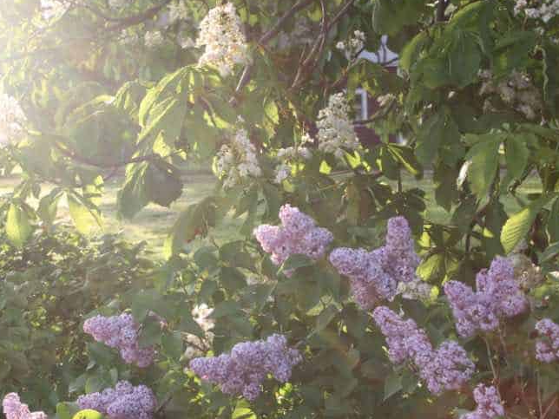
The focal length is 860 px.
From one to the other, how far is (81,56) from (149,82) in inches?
83.4

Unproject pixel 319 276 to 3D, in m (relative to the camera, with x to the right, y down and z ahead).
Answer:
(0.10, 0.17, 2.25)

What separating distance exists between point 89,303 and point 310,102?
5.25ft

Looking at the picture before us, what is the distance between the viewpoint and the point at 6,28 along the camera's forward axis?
5892 millimetres

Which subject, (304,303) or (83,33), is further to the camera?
(83,33)

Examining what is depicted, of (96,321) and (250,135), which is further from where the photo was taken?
(250,135)

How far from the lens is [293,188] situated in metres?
3.04

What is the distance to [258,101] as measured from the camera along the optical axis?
3.47 m

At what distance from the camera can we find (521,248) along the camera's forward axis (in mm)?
3187

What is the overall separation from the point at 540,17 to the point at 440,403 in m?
1.56

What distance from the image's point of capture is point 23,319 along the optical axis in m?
3.66

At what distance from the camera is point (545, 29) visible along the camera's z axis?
3131 millimetres

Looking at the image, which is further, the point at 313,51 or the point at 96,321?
the point at 313,51

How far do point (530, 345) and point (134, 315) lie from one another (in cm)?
105

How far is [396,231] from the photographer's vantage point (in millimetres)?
2294

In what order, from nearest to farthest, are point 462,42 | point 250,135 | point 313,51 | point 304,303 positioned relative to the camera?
point 304,303 < point 462,42 < point 250,135 < point 313,51

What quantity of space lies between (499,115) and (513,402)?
1170 mm

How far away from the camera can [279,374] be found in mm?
2209

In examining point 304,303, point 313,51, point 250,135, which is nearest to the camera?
point 304,303

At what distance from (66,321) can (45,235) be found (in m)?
0.68

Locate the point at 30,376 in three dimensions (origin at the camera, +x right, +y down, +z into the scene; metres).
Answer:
(-1.00, 0.67, 3.39)

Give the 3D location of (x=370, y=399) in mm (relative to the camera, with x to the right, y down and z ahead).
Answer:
(252, 528, 2405)

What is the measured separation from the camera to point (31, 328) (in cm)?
375
